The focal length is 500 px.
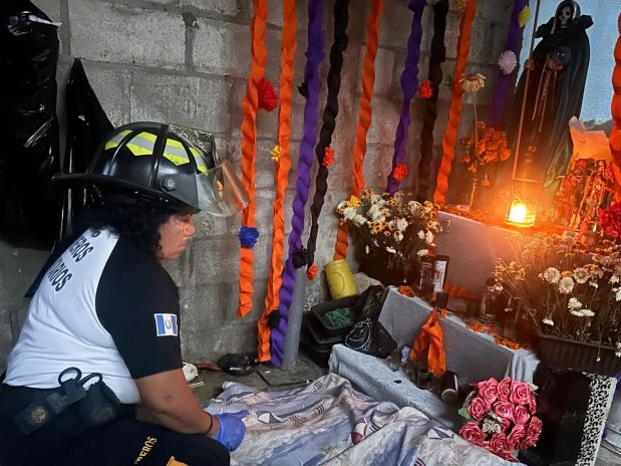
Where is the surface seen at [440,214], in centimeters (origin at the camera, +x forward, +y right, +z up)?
(329, 87, 12)

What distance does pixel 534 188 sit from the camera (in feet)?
10.9

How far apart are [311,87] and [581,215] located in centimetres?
182

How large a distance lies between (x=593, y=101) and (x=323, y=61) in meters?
1.85

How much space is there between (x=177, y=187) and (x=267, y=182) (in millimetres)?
1752

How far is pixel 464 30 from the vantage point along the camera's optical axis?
3352mm

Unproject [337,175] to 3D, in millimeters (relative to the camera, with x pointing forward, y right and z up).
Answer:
(3519, 192, 407)

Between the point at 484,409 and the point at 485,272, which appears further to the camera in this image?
the point at 485,272

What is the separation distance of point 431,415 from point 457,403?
17cm

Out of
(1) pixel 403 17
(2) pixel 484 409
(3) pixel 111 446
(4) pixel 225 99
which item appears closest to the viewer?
(3) pixel 111 446

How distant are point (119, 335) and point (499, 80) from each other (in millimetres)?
3397

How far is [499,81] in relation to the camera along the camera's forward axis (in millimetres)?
3729

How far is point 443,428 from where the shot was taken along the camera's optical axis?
2.40m

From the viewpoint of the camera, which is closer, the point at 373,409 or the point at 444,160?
the point at 373,409

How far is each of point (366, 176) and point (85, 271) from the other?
255 centimetres

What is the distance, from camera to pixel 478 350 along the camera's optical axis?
2.67m

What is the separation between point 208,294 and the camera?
323 cm

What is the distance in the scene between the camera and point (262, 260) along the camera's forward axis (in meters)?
3.38

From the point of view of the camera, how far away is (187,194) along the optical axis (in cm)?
152

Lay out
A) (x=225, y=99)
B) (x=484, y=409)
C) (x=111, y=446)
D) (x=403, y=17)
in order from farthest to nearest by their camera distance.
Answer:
1. (x=403, y=17)
2. (x=225, y=99)
3. (x=484, y=409)
4. (x=111, y=446)

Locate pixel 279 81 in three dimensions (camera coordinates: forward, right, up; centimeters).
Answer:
(306, -19, 92)

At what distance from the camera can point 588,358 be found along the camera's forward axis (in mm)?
2315

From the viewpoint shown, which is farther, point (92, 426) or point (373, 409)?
point (373, 409)
